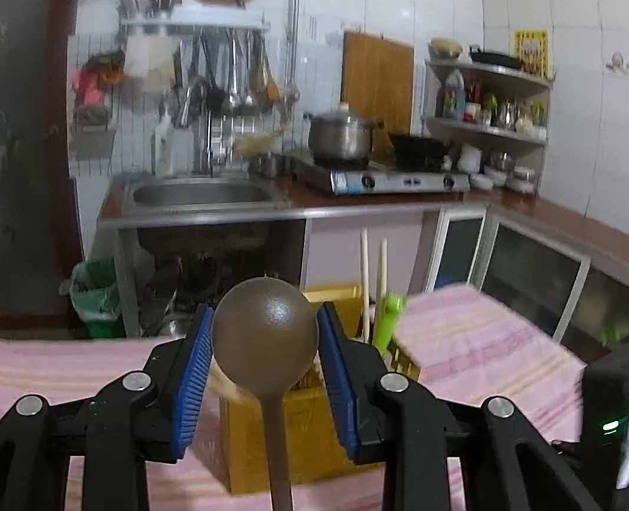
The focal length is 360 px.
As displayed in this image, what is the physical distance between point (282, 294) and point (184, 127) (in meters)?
1.359

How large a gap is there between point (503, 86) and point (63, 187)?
7.468 feet

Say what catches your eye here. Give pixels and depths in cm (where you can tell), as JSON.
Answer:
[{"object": "yellow utensil holder", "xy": [294, 439]}, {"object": "sink", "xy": [198, 198]}, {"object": "pot", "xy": [344, 136], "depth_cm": 124.5}, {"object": "brown spoon", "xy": [266, 342], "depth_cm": 11.0}]

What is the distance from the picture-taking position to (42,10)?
0.879 m

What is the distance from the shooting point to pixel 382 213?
1288 mm

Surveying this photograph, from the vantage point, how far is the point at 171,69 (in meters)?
1.141

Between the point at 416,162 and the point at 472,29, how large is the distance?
1.197 metres

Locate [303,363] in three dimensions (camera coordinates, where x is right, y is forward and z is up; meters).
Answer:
(-0.003, 0.114, -0.035)

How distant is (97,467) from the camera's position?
4.7 centimetres

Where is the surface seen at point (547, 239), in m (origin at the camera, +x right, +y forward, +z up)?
(0.941, 1.239, 0.044)

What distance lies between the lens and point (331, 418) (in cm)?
25.5

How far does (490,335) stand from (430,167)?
1.097 metres

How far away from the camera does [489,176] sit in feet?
6.079

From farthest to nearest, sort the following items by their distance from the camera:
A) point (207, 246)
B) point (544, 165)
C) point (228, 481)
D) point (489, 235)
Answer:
point (544, 165) → point (489, 235) → point (207, 246) → point (228, 481)

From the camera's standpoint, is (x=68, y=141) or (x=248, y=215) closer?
(x=248, y=215)

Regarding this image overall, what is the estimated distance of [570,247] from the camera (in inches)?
44.67

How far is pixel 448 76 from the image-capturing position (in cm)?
170.8

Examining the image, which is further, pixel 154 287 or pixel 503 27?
pixel 503 27
